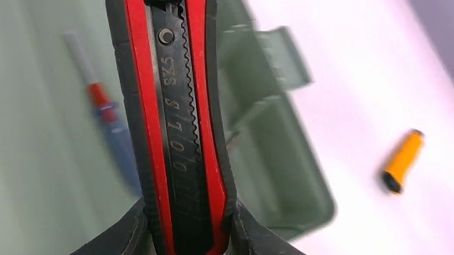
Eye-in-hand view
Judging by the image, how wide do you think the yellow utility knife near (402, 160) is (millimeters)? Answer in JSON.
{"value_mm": 35}
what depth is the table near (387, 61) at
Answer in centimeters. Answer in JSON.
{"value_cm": 60.3}
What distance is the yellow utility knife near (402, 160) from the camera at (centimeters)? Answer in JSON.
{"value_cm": 53.3}
